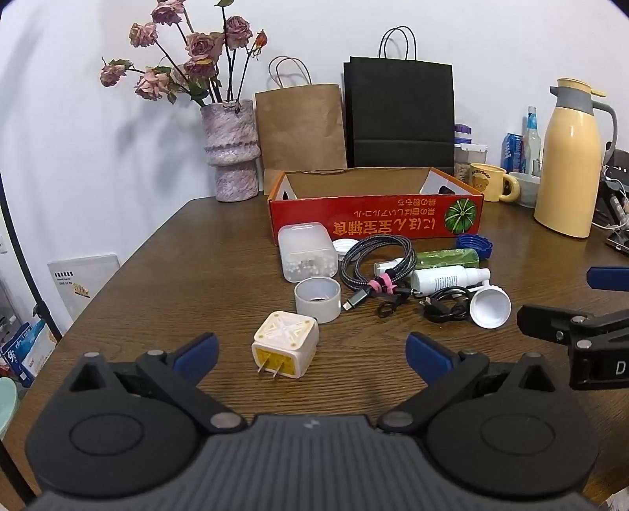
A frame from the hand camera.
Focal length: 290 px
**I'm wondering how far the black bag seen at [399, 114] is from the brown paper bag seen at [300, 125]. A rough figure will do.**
Roughly 24 cm in a straight line.

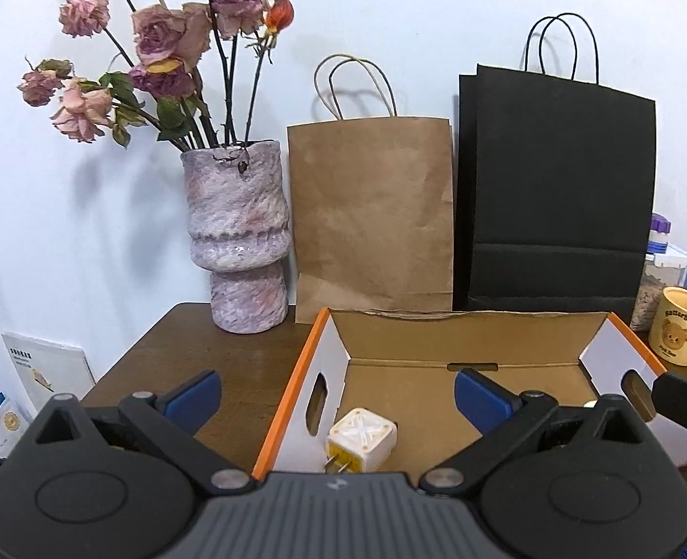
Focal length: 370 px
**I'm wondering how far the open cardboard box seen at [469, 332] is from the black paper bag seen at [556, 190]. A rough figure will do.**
Roughly 19 cm in a straight line.

